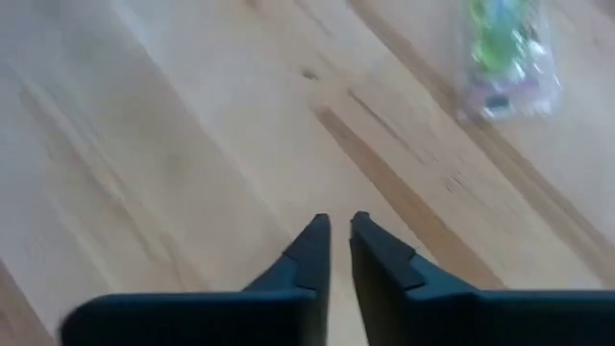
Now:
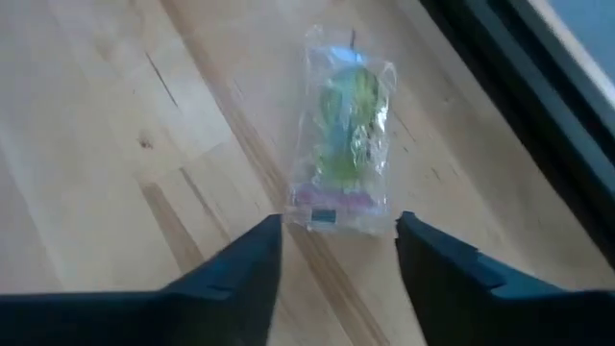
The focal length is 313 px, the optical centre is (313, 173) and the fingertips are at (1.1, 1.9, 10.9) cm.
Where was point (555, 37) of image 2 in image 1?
out of view
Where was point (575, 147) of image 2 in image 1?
out of view
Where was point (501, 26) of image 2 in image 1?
out of view
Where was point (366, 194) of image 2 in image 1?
[533, 77]
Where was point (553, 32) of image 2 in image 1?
out of view
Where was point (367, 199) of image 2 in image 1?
[534, 82]
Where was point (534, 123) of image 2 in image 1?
out of view
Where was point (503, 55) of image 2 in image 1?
out of view
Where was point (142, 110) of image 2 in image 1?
[298, 45]
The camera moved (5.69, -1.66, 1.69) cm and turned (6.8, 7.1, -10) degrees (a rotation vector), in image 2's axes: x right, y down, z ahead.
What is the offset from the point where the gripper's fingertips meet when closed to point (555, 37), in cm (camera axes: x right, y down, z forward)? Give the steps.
In image 1: out of view, so can't triangulate
Depth by eye ≈ 11.4 cm
Right of the camera = (x − centre x) × depth / focal length = (555 − 313) × 11.4 / 313 = 8.8 cm
Down from the camera = (y − centre y) × depth / focal length = (37 − 173) × 11.4 / 313 = -5.0 cm
Offset = (right, down, depth) − fingertips = (8.8, -5.0, 11.4) − (1.1, 1.9, 10.9) = (7.7, -6.9, 0.5) cm
Would the fingertips close on that exact spot? no
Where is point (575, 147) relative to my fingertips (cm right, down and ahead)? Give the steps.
In image 1: out of view, so can't triangulate
Depth by eye ≈ 10.9 cm
Right of the camera = (x − centre x) × depth / focal length = (575 − 313) × 10.9 / 313 = 9.1 cm
Down from the camera = (y − centre y) × depth / focal length = (147 − 173) × 10.9 / 313 = -0.9 cm
Offset = (right, down, depth) − fingertips = (9.1, -0.9, 10.9) − (1.1, 1.9, 10.9) = (8.0, -2.8, 0.0) cm
Would the fingertips close on that exact spot? no
